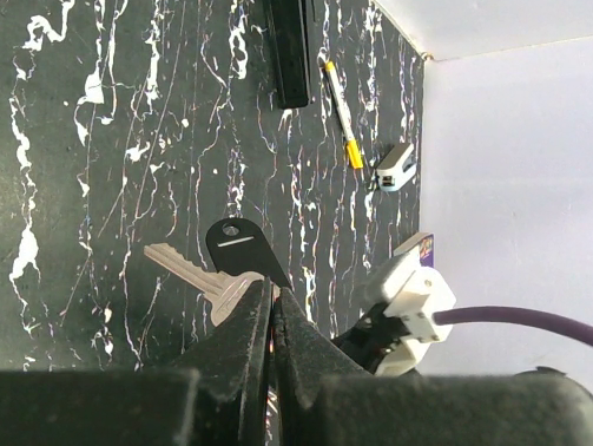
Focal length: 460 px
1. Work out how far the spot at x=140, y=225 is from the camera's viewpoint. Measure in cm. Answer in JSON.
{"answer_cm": 31.8}
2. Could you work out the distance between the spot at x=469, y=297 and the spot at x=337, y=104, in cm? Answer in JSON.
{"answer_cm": 47.7}
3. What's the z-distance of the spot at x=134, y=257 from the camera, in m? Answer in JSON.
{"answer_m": 0.313}
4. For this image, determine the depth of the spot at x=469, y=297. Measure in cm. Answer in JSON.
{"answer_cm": 84.7}
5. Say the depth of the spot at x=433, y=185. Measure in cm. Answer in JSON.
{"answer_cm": 88.9}
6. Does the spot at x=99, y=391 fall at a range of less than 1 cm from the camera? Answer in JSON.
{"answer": false}
